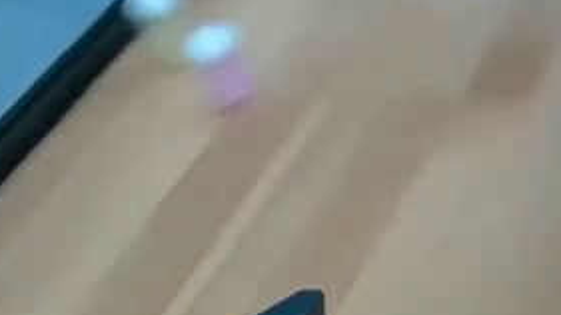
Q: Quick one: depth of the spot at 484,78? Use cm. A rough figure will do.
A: 49
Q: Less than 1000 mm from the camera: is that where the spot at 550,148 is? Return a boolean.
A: true
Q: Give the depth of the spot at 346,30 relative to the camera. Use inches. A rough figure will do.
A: 21
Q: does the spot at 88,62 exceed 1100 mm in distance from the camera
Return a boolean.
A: false
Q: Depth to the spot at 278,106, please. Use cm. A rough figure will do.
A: 49
